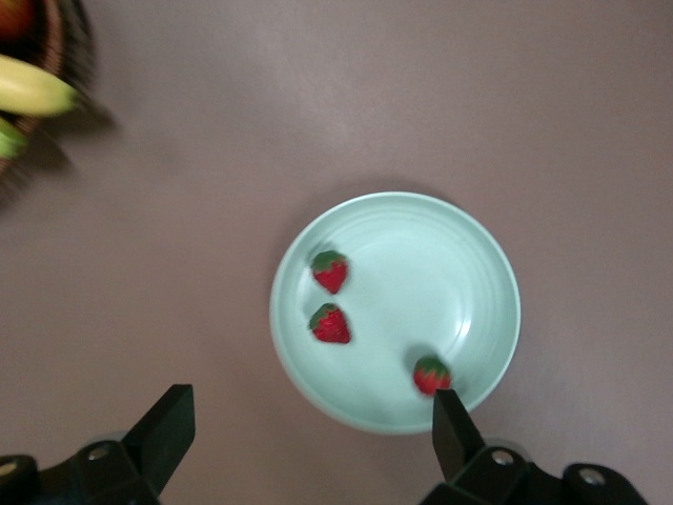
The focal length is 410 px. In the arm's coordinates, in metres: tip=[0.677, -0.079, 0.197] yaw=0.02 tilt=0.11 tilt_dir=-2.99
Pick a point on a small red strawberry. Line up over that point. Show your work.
Small red strawberry: at (328, 325)
Where the gripper would land: (351, 305)
Gap right in the picture ≈ -0.018 m
Gap up in the picture ≈ -0.012 m
Picture right, in the arm's axes = (cos(yaw), sin(yaw)) = (cos(0.02), sin(0.02)) = (1.000, 0.020)
Picture up, in the arm's axes = (-sin(yaw), cos(yaw)) = (-0.020, 1.000)
Move = gap right · picture right + gap up · picture up = -0.018 · (1.000, 0.020) + (-0.012) · (-0.020, 1.000) = (-0.018, -0.012) m
New position = tip + move = (0.677, -0.079) + (-0.018, -0.012) = (0.659, -0.091) m
Length of the move = √((-0.018)² + (-0.012)²) = 0.022 m
Lined up before moving (within 0.02 m)? 0.022 ≥ 0.02, so no
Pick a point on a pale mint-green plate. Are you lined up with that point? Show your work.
Pale mint-green plate: at (428, 288)
Where the gripper would land: (351, 305)
Gap right in the picture ≈ 0.065 m
Gap up in the picture ≈ 0.016 m
Picture right, in the arm's axes = (cos(yaw), sin(yaw)) = (cos(0.02), sin(0.02)) = (1.000, 0.020)
Picture up, in the arm's axes = (-sin(yaw), cos(yaw)) = (-0.020, 1.000)
Move = gap right · picture right + gap up · picture up = 0.065 · (1.000, 0.020) + 0.016 · (-0.020, 1.000) = (0.065, 0.017) m
New position = tip + move = (0.677, -0.079) + (0.065, 0.017) = (0.742, -0.062) m
Length of the move = √(0.065² + 0.017²) = 0.067 m
Lined up (within 0.02 m)? 0.067 ≥ 0.02, so no
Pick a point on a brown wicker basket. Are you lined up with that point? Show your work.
Brown wicker basket: at (43, 49)
Where the gripper would land: (351, 305)
Gap right in the picture ≈ -0.258 m
Gap up in the picture ≈ 0.224 m
Picture right, in the arm's axes = (cos(yaw), sin(yaw)) = (cos(0.02), sin(0.02)) = (1.000, 0.020)
Picture up, in the arm's axes = (-sin(yaw), cos(yaw)) = (-0.020, 1.000)
Move = gap right · picture right + gap up · picture up = -0.258 · (1.000, 0.020) + 0.224 · (-0.020, 1.000) = (-0.262, 0.219) m
New position = tip + move = (0.677, -0.079) + (-0.262, 0.219) = (0.415, 0.140) m
Length of the move = √((-0.262)² + 0.219²) = 0.341 m
Lined up (within 0.02 m)? 0.341 ≥ 0.02, so no
